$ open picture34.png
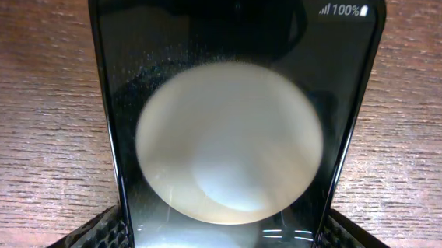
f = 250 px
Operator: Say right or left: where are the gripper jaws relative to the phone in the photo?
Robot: Left.
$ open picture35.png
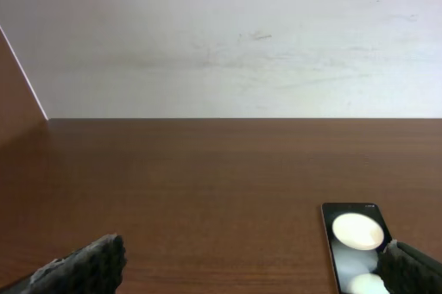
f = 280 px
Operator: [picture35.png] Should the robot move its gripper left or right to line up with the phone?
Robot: Right.
